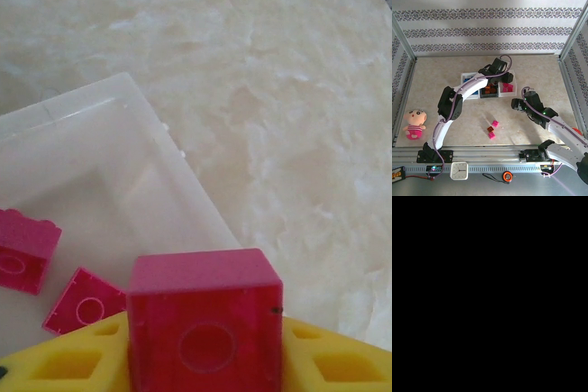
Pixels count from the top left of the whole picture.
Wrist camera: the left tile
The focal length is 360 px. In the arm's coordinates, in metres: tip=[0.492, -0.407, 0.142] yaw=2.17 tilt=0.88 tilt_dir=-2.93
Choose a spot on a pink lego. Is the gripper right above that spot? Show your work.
Pink lego: pixel (206, 327)
Spot straight below the gripper: (206, 333)
Error right in the image ≈ -0.009 m
Error up in the image ≈ 0.001 m
Image right, in the arm's axes = (cos(yaw), sin(yaw)) = (cos(2.17), sin(2.17)) = (-0.564, 0.826)
Image up, in the arm's axes = (-sin(yaw), cos(yaw)) = (-0.826, -0.564)
Move = error right × image right + error up × image up = -0.009 × (-0.564, 0.826) + 0.001 × (-0.826, -0.564) = (0.004, -0.008) m
New position = tip + move = (0.492, -0.407) + (0.004, -0.008) = (0.496, -0.415) m
Length of the move = √(0.004² + (-0.008)²) = 0.009 m
Lined up (within 0.02 m)? 0.009 < 0.02, so yes
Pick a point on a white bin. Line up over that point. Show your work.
White bin: pixel (155, 123)
Spot straight below the gripper: (206, 333)
Error right in the image ≈ -0.007 m
Error up in the image ≈ 0.084 m
Image right, in the arm's axes = (cos(yaw), sin(yaw)) = (cos(2.17), sin(2.17)) = (-0.564, 0.826)
Image up, in the arm's axes = (-sin(yaw), cos(yaw)) = (-0.826, -0.564)
Move = error right × image right + error up × image up = -0.007 × (-0.564, 0.826) + 0.084 × (-0.826, -0.564) = (-0.065, -0.053) m
New position = tip + move = (0.492, -0.407) + (-0.065, -0.053) = (0.427, -0.460) m
Length of the move = √((-0.065)² + (-0.053)²) = 0.084 m
Lined up before the move (within 0.02 m)? 0.084 ≥ 0.02, so no
